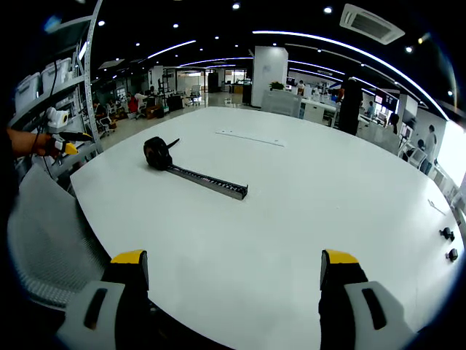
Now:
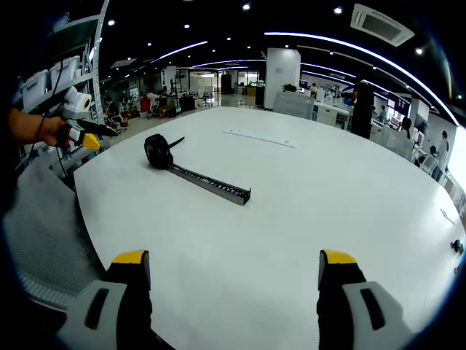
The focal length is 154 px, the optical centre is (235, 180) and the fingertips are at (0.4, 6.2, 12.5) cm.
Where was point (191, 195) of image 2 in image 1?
[190, 193]
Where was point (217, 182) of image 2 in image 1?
[217, 180]
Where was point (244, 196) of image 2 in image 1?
[242, 192]
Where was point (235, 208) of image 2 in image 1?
[234, 203]
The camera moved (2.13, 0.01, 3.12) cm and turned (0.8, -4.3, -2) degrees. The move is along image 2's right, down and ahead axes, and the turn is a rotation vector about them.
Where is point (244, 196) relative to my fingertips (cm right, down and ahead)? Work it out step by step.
Match in image 1: (242, 192)
Lens distortion: small
With the camera's turn undone = (242, 192) rotated by (-0.8, 4.3, 2) degrees = (253, 195)
Shift in x = 253 - 244 = 9 px, too small to triangulate
Depth ≈ 27.6 cm
Right of the camera = (x - centre x) · depth / focal length = (244 - 235) · 27.6 / 154 = 1.6 cm
Down from the camera = (y - centre y) · depth / focal length = (196 - 180) · 27.6 / 154 = 2.9 cm
From the fingertips = (right, down, depth) - fingertips = (1.6, 2.9, 27.6) - (0.4, 6.2, 12.5) = (1.2, -3.3, 15.1) cm
Would closing now pinch that exact spot? no
